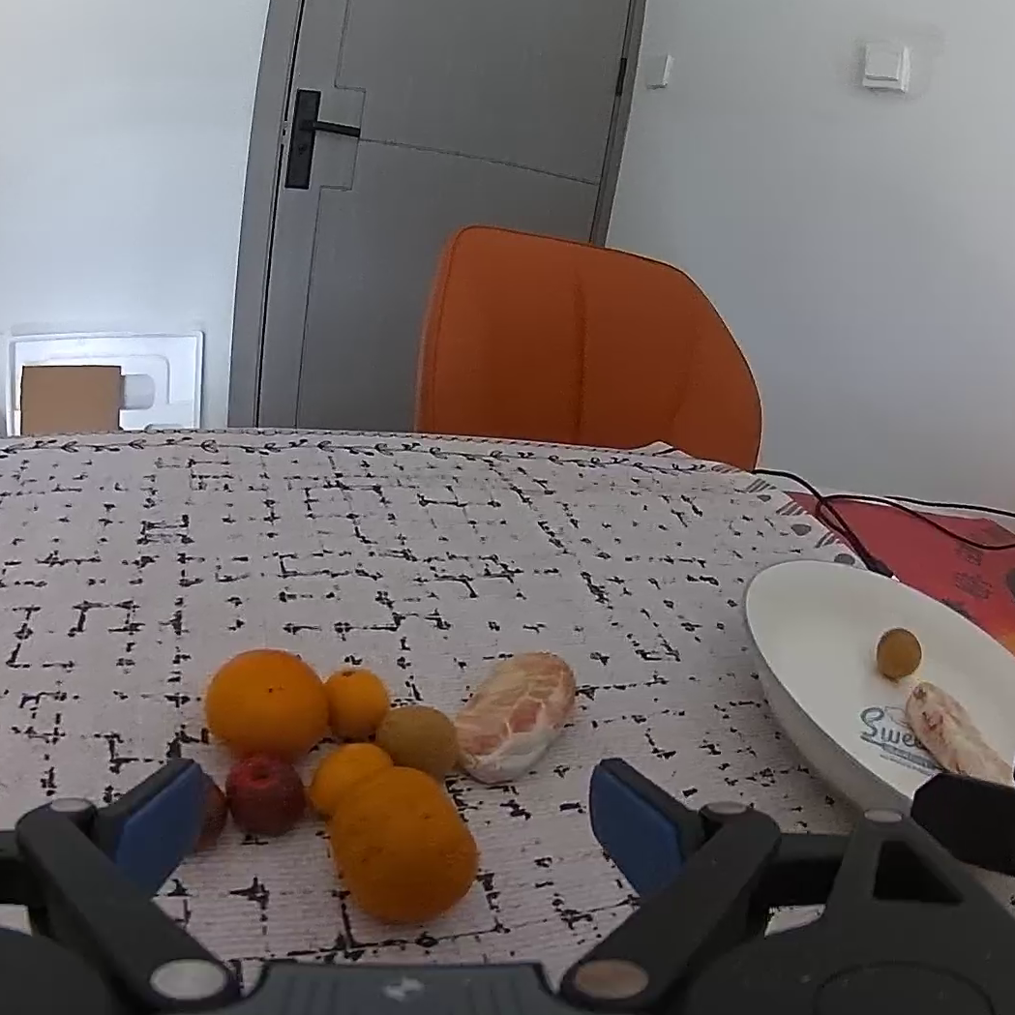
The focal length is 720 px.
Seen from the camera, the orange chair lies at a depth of 80.1 cm.
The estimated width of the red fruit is 2.3 cm.
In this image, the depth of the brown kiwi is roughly 22.8 cm.
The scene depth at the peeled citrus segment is 24.2 cm.
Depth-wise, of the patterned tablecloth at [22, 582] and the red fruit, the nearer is the red fruit.
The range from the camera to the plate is 31.3 cm.
